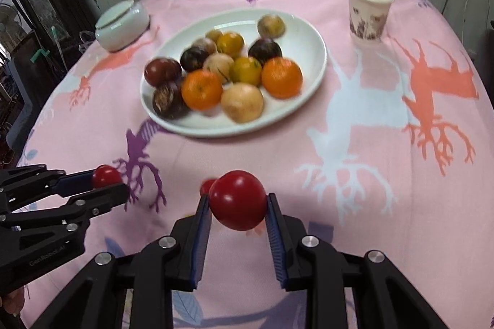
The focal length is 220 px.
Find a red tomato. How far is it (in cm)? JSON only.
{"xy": [237, 197], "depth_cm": 10.6}
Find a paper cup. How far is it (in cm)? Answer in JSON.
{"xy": [369, 1], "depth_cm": 20.6}
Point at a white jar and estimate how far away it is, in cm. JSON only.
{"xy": [121, 25], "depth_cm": 38.4}
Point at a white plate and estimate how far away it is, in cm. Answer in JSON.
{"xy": [301, 43], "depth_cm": 28.7}
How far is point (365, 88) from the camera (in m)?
0.237
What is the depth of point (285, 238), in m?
0.082
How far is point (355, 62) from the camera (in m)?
0.260
